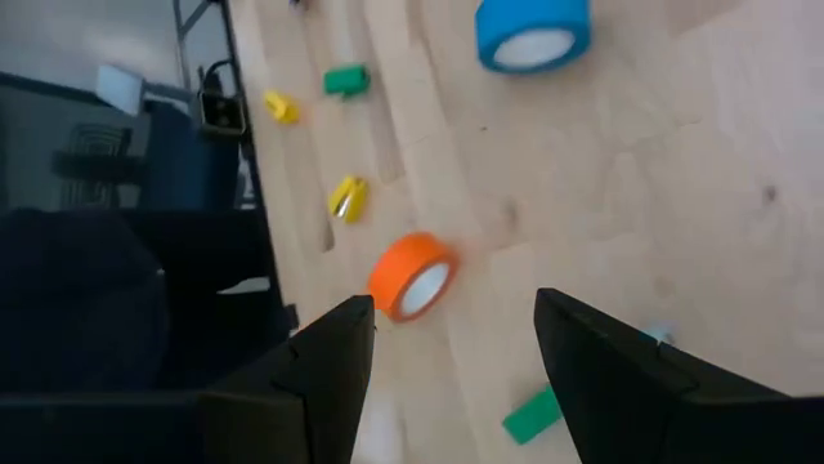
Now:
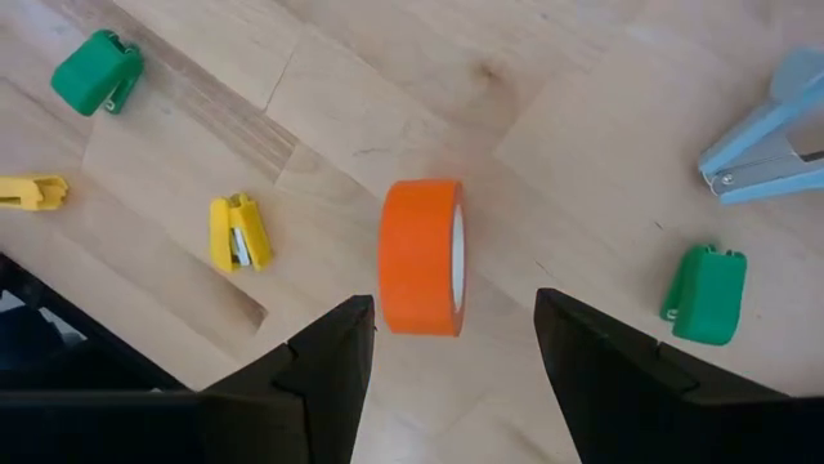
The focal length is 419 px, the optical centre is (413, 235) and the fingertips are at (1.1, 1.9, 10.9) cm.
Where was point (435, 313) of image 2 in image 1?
[387, 303]
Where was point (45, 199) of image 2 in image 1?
[285, 116]
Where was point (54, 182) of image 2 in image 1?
[294, 111]
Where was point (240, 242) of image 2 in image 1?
[345, 204]
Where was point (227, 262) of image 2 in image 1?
[333, 209]
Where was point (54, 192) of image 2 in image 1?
[290, 116]
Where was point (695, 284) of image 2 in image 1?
[525, 413]
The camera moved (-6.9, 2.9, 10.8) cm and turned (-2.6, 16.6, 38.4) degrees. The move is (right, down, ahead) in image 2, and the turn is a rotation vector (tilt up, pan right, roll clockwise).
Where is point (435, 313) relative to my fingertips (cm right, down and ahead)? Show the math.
Match in image 1: (387, 303)
Lens distortion: small
Without the rotation = (387, 303) rotated by (2.6, -16.6, -38.4) degrees = (314, 329)
Shift in x = 314 - 435 = -121 px
Pixels from centre = 314 - 413 = -99 px
Depth = (focal length * move right - pixels from centre * move ahead) / shift = (419 * (-6.9) - (-99) * 10.8) / (-121) = (-2891.1 - (-1069.2)) / (-121) = -1821.9 / (-121) = 15.1 cm
Right of the camera = (x - centre x) * depth / focal length = (435 - 413) * 15.1 / 419 = 0.8 cm
Down from the camera = (y - centre y) * depth / focal length = (313 - 235) * 15.1 / 419 = 2.8 cm
Offset = (right, down, depth) - fingertips = (0.8, 2.8, 15.1) - (1.1, 1.9, 10.9) = (-0.3, 0.9, 4.2) cm
Between the fingers? no
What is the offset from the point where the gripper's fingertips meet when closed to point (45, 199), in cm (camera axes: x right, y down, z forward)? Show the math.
Match in image 1: (285, 116)
Lens distortion: too large to triangulate
Estimated depth ≈ 23.0 cm
Right of the camera ≈ -20.5 cm
Down from the camera ≈ -2.0 cm
Offset = (right, down, depth) - fingertips = (-20.5, -2.0, 23.0) - (1.1, 1.9, 10.9) = (-21.6, -3.9, 12.1) cm
Between the fingers? no
